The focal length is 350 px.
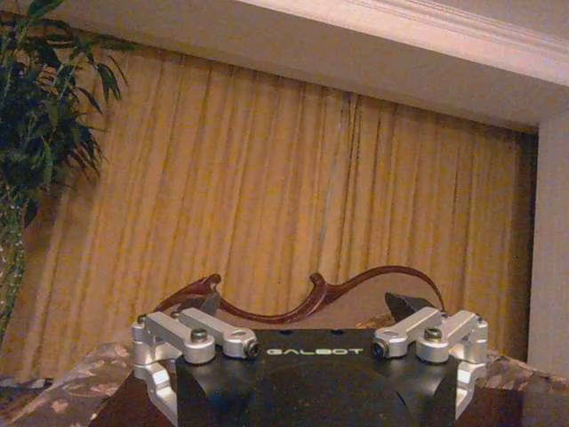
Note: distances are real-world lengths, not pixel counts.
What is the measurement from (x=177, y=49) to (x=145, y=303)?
1.719m

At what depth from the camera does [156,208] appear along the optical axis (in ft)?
7.676

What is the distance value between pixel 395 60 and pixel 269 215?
49.65 inches

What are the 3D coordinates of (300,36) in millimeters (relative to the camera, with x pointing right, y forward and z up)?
(78, 1961, 1020)

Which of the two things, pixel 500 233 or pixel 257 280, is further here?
pixel 500 233

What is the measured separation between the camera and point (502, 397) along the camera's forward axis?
744 millimetres

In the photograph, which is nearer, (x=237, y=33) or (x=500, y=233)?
(x=237, y=33)

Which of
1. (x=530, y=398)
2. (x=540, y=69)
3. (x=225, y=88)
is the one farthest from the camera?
(x=225, y=88)

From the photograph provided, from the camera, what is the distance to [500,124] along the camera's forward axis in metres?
2.747

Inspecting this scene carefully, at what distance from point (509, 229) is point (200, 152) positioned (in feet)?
8.236

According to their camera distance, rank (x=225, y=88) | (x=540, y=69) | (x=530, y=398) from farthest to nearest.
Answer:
(x=225, y=88) → (x=540, y=69) → (x=530, y=398)

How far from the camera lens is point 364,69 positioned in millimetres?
2230

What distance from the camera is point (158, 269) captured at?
231.9 cm

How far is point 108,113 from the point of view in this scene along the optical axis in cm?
233.6

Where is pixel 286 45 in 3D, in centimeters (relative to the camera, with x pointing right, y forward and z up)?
(0.4, 208.8, 102.7)

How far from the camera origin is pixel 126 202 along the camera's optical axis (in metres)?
2.307

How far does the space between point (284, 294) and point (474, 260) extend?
153.7 centimetres

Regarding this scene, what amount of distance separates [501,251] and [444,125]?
1.114m

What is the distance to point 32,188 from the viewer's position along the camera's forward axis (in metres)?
1.617

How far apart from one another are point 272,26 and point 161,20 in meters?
0.671

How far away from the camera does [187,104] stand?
7.989ft

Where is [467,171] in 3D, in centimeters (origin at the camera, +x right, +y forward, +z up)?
(146.7, 281.8, 37.2)

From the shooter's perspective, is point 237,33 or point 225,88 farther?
point 225,88
